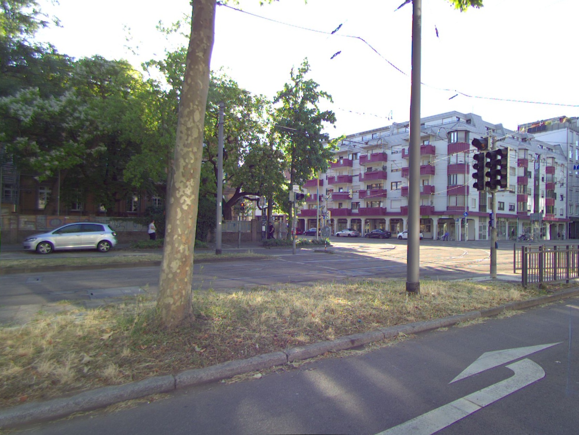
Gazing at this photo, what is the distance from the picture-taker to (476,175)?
33.0 ft

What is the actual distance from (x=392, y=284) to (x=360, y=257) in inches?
348

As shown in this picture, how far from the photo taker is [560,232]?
66.4m

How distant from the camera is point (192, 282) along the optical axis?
9394 millimetres

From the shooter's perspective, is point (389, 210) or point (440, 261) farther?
point (389, 210)

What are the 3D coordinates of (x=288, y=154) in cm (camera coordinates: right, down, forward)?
(-6, -539, 3167)

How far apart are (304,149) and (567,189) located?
68538 millimetres

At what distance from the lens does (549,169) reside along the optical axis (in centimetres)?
6186

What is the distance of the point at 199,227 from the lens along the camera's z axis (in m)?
28.0

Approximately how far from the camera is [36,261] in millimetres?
11679

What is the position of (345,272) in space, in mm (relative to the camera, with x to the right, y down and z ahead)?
(1793, 1690, 11292)

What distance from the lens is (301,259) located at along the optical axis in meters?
15.4

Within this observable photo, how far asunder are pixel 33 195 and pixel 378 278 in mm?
40888

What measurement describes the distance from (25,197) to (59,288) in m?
36.8

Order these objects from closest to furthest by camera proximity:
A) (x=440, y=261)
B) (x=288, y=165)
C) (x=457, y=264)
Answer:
1. (x=457, y=264)
2. (x=440, y=261)
3. (x=288, y=165)

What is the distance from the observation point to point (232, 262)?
14.1m

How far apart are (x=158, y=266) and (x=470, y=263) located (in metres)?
13.9

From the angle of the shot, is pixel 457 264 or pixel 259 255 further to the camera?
pixel 259 255

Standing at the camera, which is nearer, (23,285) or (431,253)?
(23,285)

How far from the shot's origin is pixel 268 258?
15.7 meters

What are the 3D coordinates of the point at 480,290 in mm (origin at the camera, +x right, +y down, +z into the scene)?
(3739, 1379, 6723)

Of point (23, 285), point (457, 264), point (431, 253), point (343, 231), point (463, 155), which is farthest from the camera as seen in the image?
point (343, 231)

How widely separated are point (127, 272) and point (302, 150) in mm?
18721
